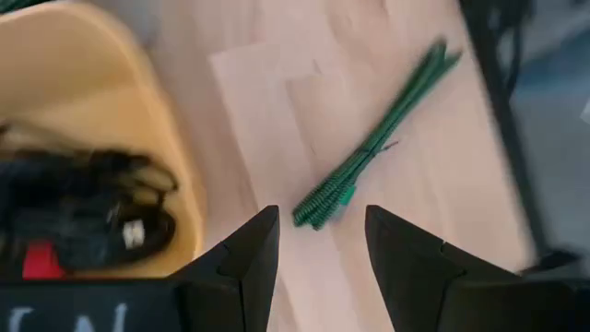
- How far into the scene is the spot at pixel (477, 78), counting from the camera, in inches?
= 10
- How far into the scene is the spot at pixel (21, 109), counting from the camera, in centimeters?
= 20
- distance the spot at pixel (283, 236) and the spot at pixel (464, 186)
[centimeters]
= 16
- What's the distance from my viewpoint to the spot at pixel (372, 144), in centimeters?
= 23
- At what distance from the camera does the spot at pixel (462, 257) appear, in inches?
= 3
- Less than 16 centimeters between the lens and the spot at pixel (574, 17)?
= no
